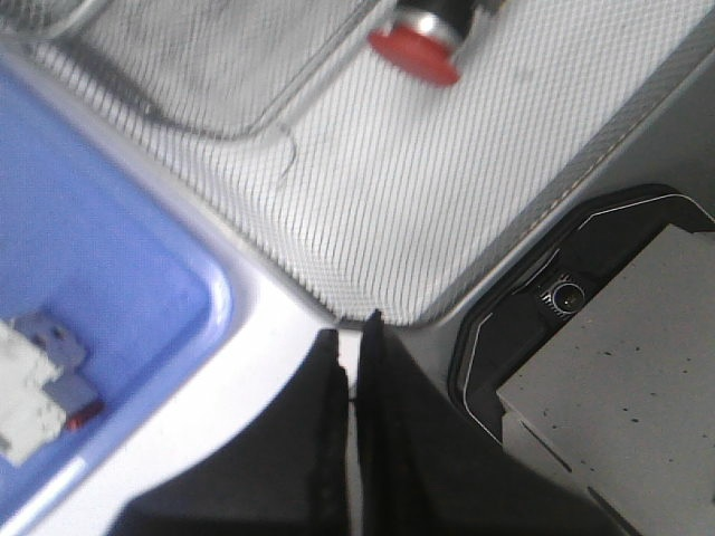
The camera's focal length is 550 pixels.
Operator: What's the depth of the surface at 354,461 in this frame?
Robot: approximately 4.5 inches
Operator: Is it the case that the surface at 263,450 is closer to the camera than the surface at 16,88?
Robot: yes
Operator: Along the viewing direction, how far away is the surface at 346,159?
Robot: approximately 12.5 inches
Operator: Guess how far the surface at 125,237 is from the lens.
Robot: approximately 12.8 inches
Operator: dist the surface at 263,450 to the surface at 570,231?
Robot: approximately 34.6 inches
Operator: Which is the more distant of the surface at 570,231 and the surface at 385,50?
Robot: the surface at 570,231
